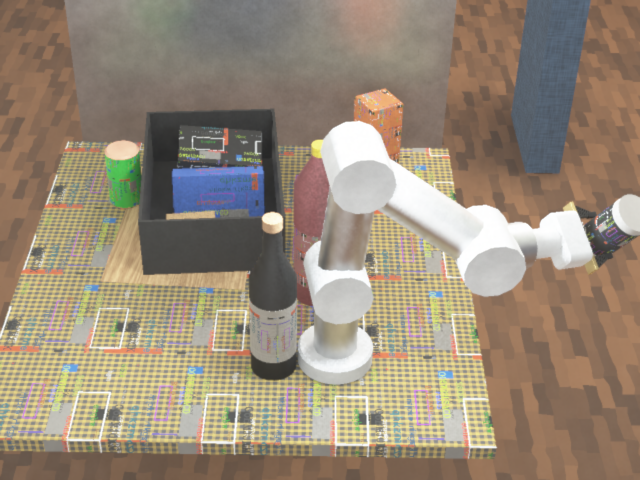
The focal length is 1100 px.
please estimate depth for the bottle @ (x=614, y=226)
Options: 1.71 m | 0.39 m | 0.82 m
-> 1.71 m
Depth of the box @ (x=219, y=191) from the viewer?
Options: 1.03 m | 2.11 m | 0.50 m
-> 2.11 m
The spot at (x=321, y=374) and the can @ (x=123, y=174): how much farther off is the second one?
Options: 0.22 m | 0.52 m | 0.79 m | 0.34 m
-> 0.34 m
Could you estimate how far the spot at (x=251, y=90) is from the camera?
Options: 1.31 m | 2.50 m
-> 2.50 m
Guess how far the spot at (x=137, y=201) is from the lens.
Options: 2.18 m | 3.79 m
-> 2.18 m
